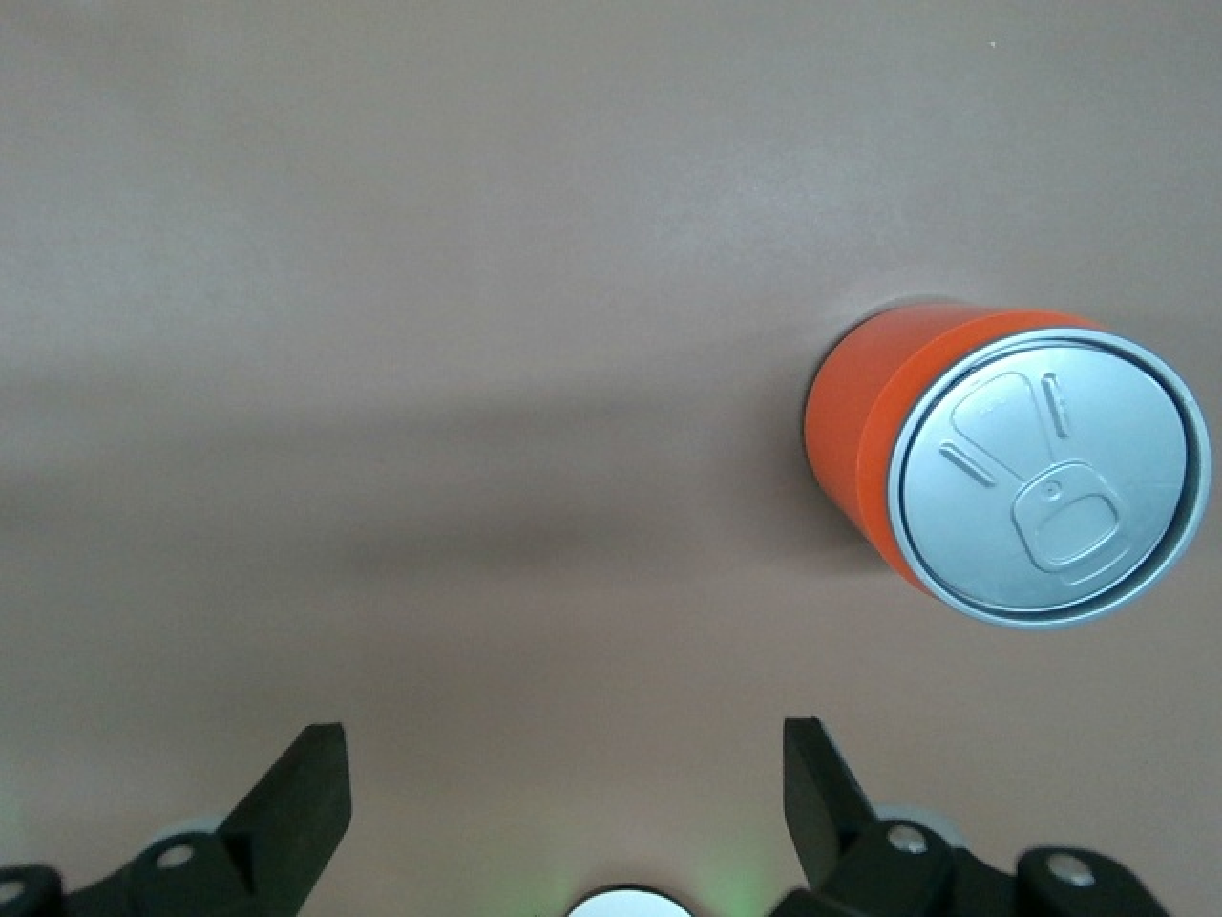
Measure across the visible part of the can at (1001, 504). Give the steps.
True span ≈ 17.0 cm
Endpoints: (991, 622), (1019, 310)
Apparent span = √((1019 - 991)² + (622 - 310)²) = 313 px
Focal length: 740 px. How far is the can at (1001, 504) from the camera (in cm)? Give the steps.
Depth = focal length · true span / apparent span = 740 · 17.0 / 313 = 40.2 cm
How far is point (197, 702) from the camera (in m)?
0.688
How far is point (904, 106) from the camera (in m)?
0.538
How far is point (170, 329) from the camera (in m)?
0.611
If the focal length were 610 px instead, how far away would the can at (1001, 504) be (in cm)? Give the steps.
Depth = focal length · true span / apparent span = 610 · 17.0 / 313 = 33.1 cm
